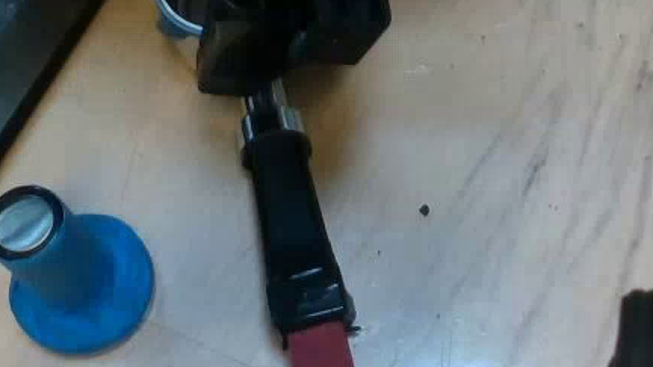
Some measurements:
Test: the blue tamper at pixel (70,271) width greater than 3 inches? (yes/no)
No
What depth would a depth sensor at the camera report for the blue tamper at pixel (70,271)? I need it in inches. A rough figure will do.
11 inches
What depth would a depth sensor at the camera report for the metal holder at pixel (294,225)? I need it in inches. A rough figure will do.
12 inches
